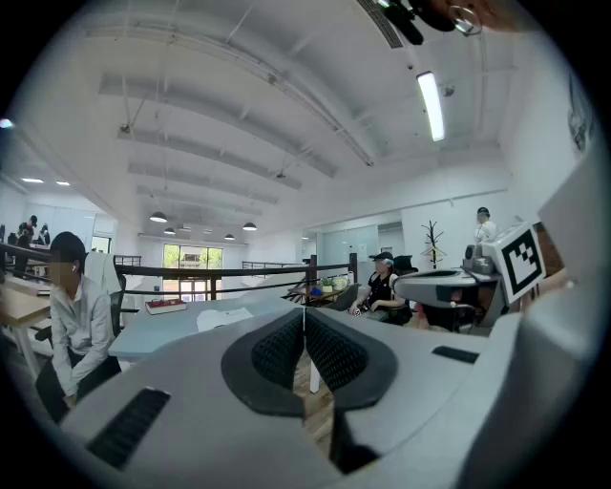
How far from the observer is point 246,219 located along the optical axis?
716.5cm

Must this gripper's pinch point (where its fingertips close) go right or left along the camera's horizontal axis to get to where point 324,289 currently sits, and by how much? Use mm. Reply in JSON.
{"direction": "right", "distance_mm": 231}

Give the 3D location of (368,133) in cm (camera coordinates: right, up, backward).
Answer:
(127.6, 217.4, -235.8)

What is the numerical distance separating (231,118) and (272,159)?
64.82 inches

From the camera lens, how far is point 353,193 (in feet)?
12.323

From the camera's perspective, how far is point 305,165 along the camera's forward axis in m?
3.842

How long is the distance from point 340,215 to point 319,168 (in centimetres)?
144.2

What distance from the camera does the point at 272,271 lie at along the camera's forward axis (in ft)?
6.115

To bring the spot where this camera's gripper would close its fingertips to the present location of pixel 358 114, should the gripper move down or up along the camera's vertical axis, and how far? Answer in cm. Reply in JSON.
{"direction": "up", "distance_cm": 229.5}

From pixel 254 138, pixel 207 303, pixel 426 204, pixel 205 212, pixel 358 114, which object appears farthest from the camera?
pixel 205 212

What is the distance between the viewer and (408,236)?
2.596 m

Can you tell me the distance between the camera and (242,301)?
1.227m

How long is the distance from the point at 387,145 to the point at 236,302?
12.963 ft

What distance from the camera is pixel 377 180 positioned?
3258 mm

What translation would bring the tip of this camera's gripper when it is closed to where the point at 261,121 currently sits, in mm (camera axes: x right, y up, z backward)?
(-864, 2401, -2174)

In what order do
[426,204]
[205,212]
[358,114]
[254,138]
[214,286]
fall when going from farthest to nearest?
1. [205,212]
2. [254,138]
3. [426,204]
4. [358,114]
5. [214,286]

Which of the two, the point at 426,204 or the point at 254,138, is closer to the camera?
the point at 426,204

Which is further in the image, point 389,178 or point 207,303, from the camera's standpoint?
point 389,178

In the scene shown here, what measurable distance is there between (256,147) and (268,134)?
0.693 metres

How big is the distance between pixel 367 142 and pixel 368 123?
1.734 feet

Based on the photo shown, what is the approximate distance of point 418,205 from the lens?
8.247ft

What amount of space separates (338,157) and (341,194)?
1.059 meters

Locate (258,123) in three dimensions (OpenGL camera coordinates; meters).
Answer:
(-0.927, 2.348, -2.329)

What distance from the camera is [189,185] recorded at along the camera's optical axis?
159.03 inches

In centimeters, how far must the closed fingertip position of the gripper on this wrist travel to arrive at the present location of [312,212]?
479.8

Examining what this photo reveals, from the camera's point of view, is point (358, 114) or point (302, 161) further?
point (302, 161)

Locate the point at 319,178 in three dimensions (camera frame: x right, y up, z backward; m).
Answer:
(0.486, 2.089, -4.532)
